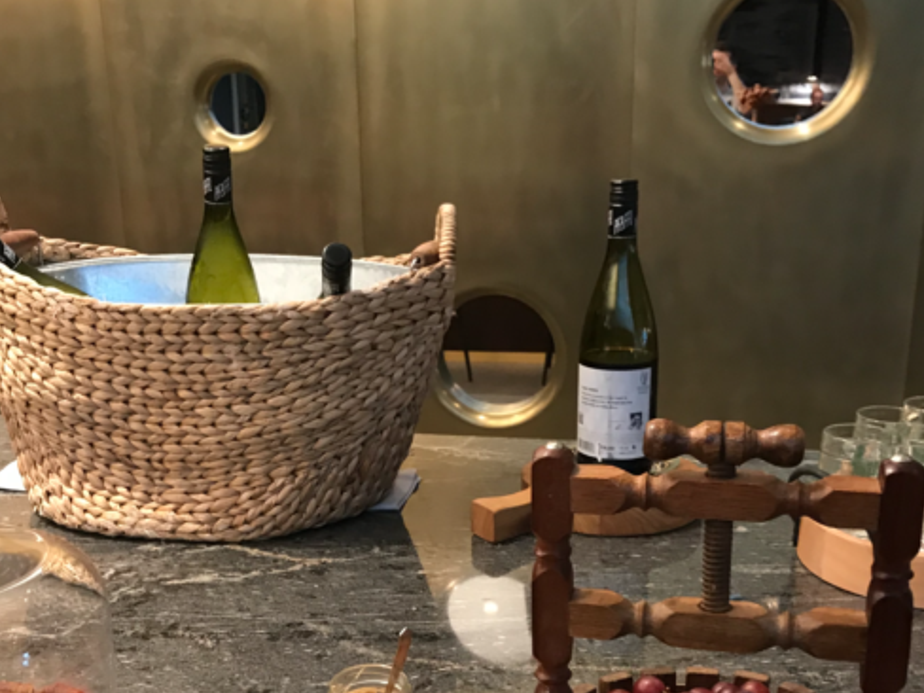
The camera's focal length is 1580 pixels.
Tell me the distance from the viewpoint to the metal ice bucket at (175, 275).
About 1.86 meters
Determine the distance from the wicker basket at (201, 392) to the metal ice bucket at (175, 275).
About 0.40 meters
